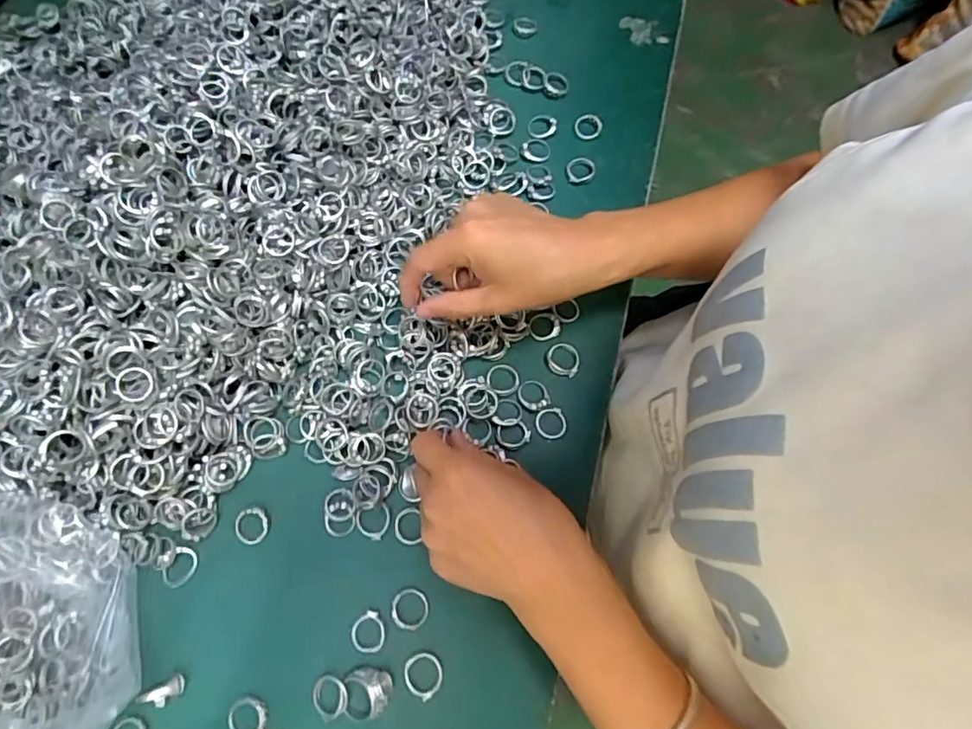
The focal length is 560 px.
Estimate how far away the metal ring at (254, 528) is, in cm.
35.4
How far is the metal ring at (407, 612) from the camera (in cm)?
33.8
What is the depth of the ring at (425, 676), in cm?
32.7
